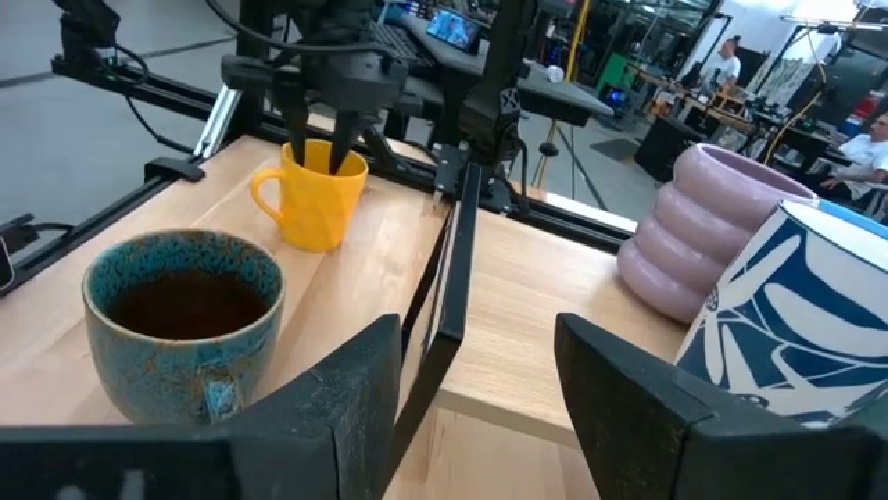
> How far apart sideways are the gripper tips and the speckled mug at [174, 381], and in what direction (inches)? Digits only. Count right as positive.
-5.7
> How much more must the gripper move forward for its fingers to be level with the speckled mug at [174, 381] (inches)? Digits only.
3.6
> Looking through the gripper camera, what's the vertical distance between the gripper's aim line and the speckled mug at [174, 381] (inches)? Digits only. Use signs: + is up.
-3.3
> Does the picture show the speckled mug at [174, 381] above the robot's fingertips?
no
